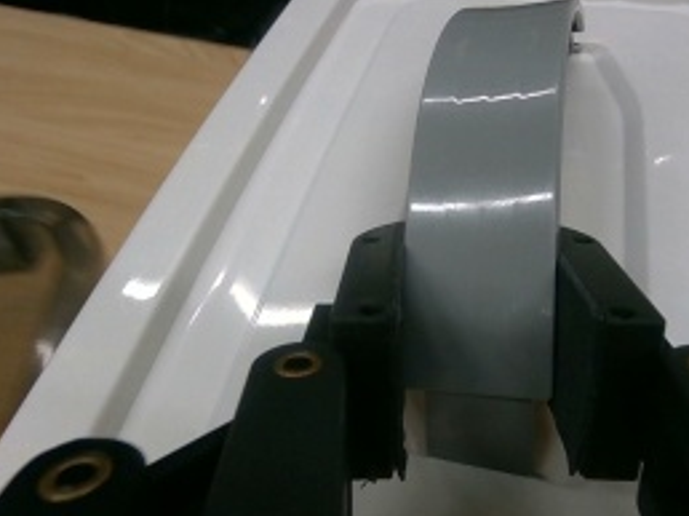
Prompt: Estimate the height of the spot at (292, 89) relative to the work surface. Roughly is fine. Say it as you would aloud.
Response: seventeen centimetres

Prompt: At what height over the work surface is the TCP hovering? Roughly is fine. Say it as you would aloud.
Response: eighteen centimetres

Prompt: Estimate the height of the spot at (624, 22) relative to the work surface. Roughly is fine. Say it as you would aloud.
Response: eighteen centimetres

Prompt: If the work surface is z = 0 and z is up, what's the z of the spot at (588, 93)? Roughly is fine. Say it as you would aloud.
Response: seventeen centimetres

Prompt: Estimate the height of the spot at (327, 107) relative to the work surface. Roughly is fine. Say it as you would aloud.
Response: sixteen centimetres

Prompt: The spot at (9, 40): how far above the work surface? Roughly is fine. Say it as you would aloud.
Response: zero centimetres

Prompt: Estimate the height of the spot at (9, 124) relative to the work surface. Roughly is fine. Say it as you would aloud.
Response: zero centimetres

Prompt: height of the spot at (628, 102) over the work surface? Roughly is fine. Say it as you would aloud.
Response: seventeen centimetres

